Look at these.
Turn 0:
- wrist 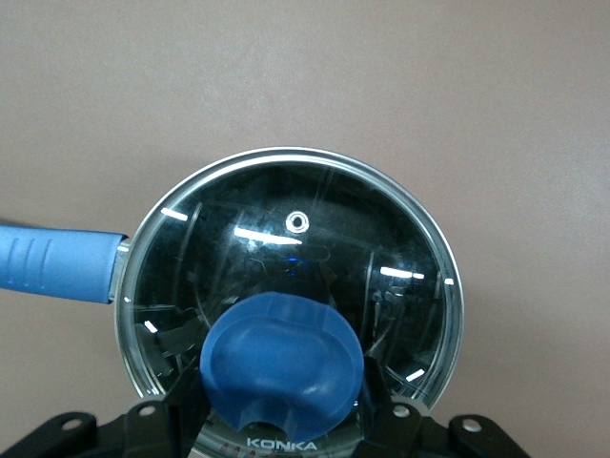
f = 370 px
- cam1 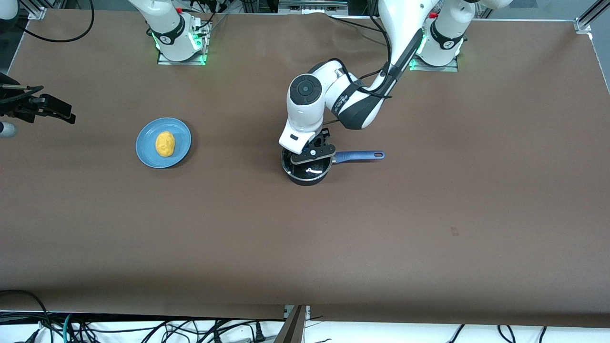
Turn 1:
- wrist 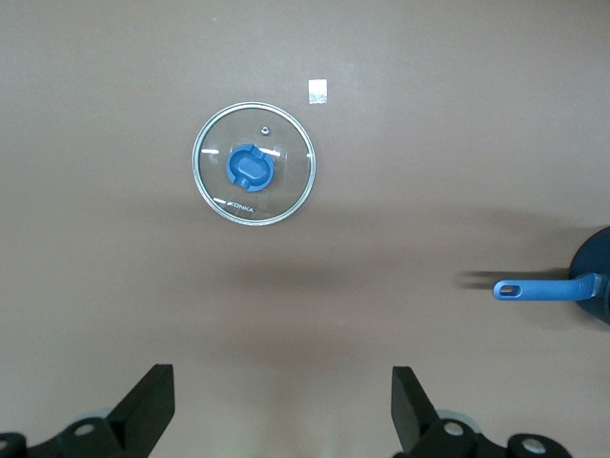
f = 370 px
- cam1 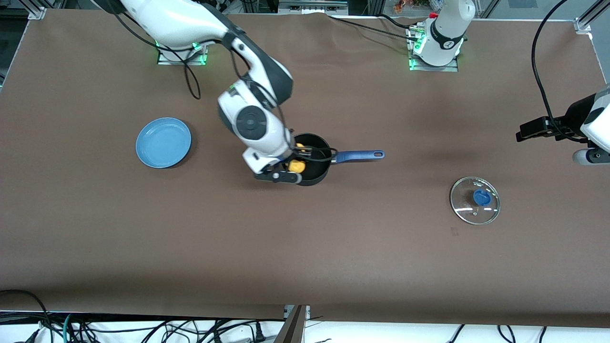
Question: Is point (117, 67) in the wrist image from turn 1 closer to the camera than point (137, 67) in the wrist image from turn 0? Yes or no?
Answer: no

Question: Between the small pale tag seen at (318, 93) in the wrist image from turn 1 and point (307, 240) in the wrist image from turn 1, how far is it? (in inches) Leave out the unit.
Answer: 8.3

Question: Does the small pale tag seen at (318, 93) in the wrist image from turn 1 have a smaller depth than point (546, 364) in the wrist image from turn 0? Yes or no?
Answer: no

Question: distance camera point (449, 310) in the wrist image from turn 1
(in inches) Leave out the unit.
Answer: 23.5

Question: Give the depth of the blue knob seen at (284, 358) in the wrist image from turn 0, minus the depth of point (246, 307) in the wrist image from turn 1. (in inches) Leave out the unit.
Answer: -17.9

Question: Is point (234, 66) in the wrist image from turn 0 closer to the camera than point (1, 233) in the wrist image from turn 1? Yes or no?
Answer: yes

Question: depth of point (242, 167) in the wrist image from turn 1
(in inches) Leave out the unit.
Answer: 18.7

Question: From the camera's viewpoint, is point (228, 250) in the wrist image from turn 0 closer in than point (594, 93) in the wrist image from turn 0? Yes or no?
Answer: yes

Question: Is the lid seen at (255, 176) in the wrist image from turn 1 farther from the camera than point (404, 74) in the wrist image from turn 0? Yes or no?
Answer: yes

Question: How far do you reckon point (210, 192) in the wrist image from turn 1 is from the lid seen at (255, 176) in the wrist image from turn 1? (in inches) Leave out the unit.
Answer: 3.7

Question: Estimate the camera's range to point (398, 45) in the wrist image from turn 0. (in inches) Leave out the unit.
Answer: 9.8

